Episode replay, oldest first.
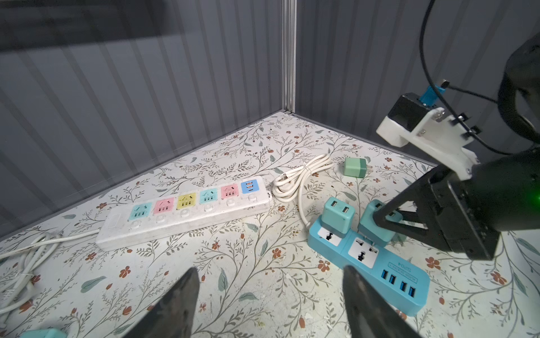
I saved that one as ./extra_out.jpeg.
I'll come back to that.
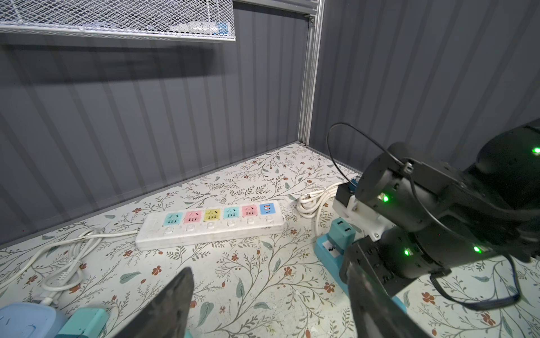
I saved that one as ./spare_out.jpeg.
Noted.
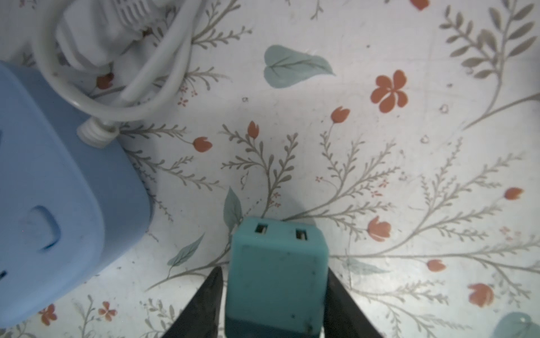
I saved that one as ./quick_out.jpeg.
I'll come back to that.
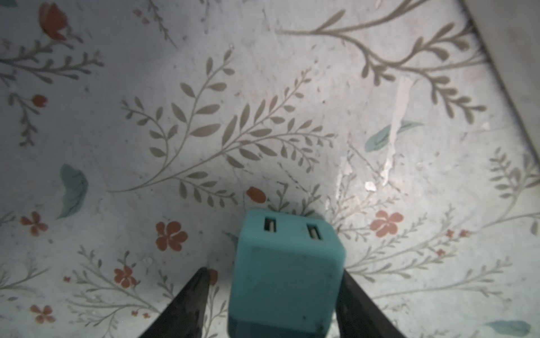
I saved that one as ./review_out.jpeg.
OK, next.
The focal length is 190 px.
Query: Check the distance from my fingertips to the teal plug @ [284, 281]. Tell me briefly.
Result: Something like 0.03 m.
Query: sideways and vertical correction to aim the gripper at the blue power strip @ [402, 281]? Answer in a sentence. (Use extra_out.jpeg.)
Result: Jog 0.17 m right and 0.14 m down.
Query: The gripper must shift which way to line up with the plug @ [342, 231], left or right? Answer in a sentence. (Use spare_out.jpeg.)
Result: That's right.
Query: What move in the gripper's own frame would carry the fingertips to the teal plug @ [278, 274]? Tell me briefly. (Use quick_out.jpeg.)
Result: Roughly 0.00 m right, 0.02 m up and 0.01 m back.
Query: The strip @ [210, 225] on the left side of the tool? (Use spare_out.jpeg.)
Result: Yes.
